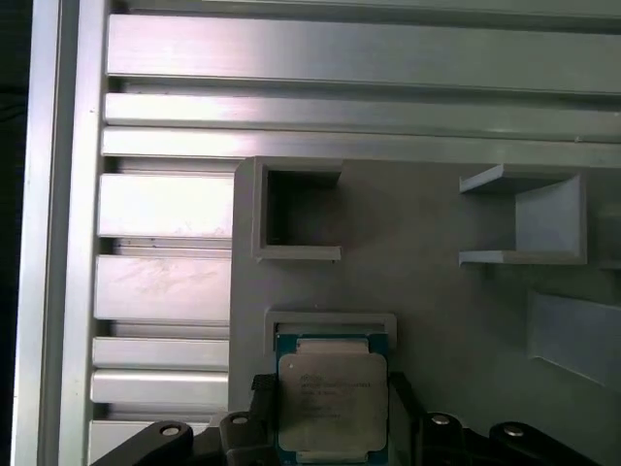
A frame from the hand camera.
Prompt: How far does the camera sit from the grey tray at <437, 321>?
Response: ~182 mm

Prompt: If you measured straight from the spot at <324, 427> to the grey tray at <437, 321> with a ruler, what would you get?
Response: ~73 mm

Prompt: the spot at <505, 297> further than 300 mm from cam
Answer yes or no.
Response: no

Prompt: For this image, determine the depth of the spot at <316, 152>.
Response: ~190 mm

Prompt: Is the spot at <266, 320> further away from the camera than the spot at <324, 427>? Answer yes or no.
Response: yes

